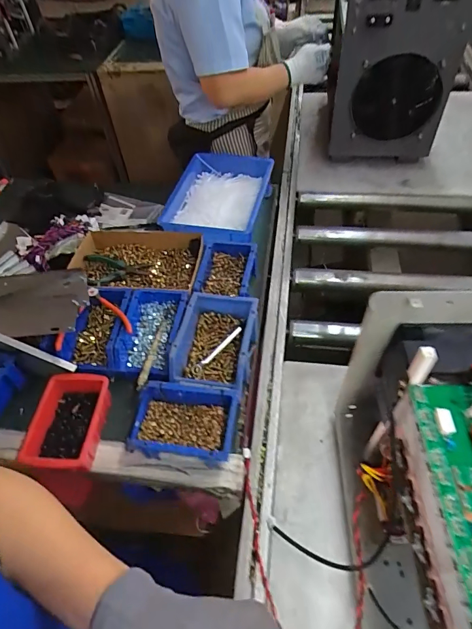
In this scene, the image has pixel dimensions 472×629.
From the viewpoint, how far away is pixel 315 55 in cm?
94.0

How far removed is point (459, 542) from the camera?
0.322 metres

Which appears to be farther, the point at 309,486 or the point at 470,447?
the point at 309,486

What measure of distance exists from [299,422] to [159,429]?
0.230 metres

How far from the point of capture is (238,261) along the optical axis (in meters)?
0.818

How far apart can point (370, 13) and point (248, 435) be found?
86.4 cm

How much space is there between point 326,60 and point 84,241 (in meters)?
0.733

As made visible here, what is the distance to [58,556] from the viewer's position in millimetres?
303

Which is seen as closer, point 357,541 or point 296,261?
point 357,541

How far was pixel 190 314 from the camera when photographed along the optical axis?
0.706 metres

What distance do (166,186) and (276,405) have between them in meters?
0.876

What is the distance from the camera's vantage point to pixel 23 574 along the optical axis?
11.50 inches

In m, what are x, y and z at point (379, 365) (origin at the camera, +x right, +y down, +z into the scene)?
(0.188, 0.067, 0.522)

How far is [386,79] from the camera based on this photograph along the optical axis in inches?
35.25

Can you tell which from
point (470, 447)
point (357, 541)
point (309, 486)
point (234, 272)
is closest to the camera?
point (470, 447)

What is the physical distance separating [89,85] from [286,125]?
128.5 centimetres

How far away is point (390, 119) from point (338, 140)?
12.7 cm

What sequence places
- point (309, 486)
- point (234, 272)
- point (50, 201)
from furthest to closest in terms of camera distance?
point (50, 201) → point (234, 272) → point (309, 486)

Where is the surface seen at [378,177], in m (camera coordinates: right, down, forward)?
(0.384, -0.368, 1.068)

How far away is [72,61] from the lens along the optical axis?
6.001 ft

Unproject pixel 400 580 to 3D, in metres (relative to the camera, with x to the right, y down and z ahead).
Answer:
(0.211, 0.342, 0.510)

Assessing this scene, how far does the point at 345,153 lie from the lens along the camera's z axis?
105.2cm

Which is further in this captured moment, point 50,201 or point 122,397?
point 50,201
